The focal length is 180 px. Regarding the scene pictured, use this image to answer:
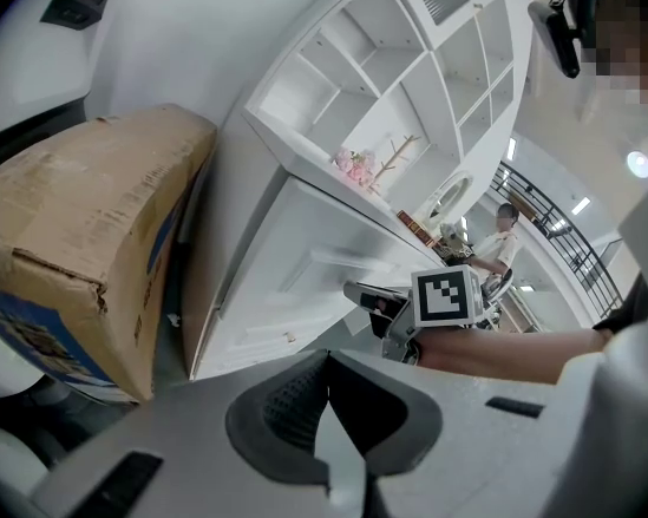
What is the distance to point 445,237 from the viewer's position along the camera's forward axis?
1.506 m

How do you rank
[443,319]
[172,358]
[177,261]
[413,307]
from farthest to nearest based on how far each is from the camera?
[177,261]
[172,358]
[413,307]
[443,319]

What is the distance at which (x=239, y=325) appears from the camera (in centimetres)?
26.9

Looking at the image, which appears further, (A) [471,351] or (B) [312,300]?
(B) [312,300]

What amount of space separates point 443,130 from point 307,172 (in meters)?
1.007

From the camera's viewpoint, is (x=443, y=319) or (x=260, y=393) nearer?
(x=260, y=393)

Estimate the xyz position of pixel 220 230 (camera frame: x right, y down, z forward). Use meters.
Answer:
(-0.154, -0.043, 0.243)

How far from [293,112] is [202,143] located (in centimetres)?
42.3

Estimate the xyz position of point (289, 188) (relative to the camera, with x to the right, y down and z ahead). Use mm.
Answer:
(-27, -57, 136)

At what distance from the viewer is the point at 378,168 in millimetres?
912

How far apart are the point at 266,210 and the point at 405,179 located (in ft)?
3.710

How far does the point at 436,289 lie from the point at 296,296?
199mm

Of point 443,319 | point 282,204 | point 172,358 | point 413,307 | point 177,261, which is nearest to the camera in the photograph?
point 282,204

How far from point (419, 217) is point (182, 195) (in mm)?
1749

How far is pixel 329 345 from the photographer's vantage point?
975mm

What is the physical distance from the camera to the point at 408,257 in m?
0.405

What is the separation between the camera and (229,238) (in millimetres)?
200

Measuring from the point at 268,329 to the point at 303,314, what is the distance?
80 millimetres

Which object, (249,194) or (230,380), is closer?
(230,380)

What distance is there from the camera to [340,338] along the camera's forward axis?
106.7 centimetres

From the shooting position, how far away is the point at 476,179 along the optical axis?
4.974ft

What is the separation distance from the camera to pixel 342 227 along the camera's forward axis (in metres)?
0.198

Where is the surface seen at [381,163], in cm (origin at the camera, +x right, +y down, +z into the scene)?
(31.9, -53.1, 90.1)
